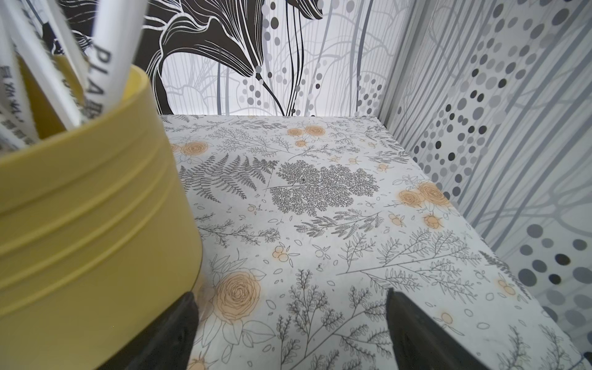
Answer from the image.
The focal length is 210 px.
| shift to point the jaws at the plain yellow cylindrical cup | 2.8 inches left, 1.5 inches up |
